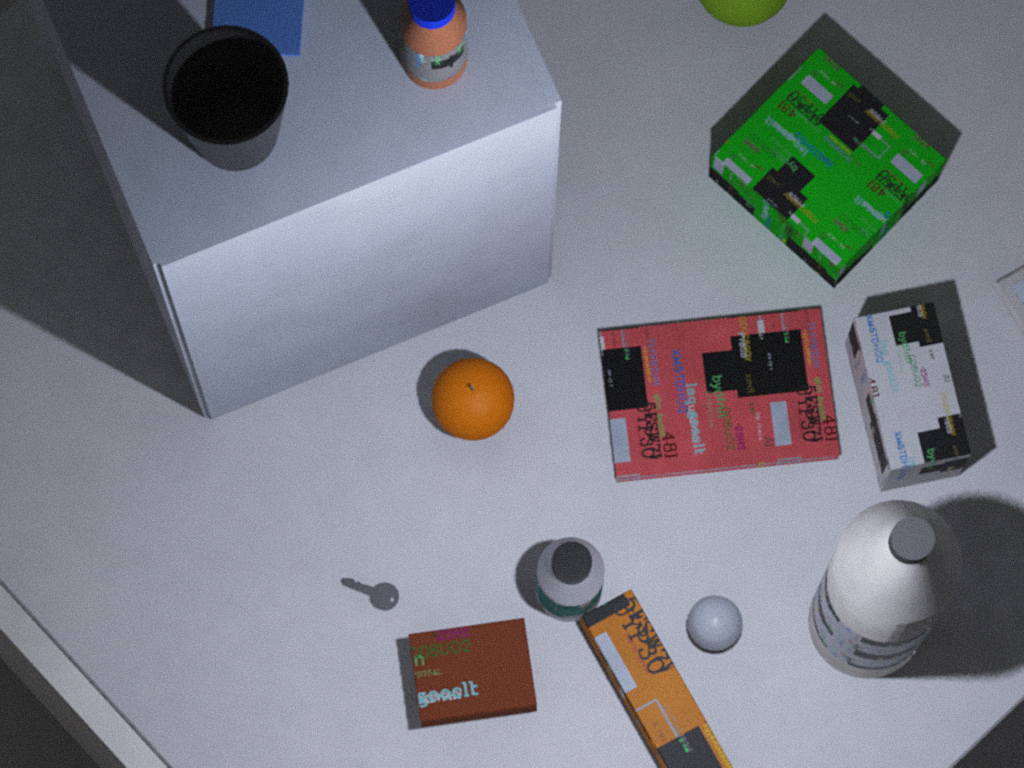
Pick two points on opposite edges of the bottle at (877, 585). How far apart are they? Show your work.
Physical span ≈ 8.7 cm
Edges: (829, 562), (938, 616)
Span in the image = √((938 - 829)² + (616 - 562)²) = 122 px
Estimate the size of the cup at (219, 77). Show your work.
Physical span ≈ 9.0 cm
Edges: (188, 38), (274, 146)
Span in the image = √((274 - 188)² + (146 - 38)²) = 138 px
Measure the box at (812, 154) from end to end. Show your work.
Physical span ≈ 13.9 cm
Edges: (759, 107), (893, 226)
Span in the image = √((893 - 759)² + (226 - 107)²) = 179 px
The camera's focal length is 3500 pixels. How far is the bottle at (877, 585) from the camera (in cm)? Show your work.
Depth = focal length · physical span / span in the image = 3500 · 8.7 / 122 = 249.6 cm
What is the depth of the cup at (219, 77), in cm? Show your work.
Depth = focal length · physical span / span in the image = 3500 · 9.0 / 138 = 228.3 cm
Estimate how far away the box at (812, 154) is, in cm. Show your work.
Depth = focal length · physical span / span in the image = 3500 · 13.9 / 179 = 271.8 cm
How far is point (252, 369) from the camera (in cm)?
262.6
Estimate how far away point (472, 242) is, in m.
2.549
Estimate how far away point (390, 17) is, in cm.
234.6
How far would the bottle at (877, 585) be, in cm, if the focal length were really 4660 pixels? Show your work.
Depth = focal length · physical span / span in the image = 4660 · 8.7 / 122 = 332.3 cm
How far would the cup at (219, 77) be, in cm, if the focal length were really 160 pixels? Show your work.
Depth = focal length · physical span / span in the image = 160 · 9.0 / 138 = 10.4 cm
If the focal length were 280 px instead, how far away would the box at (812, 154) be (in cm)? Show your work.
Depth = focal length · physical span / span in the image = 280 · 13.9 / 179 = 21.7 cm
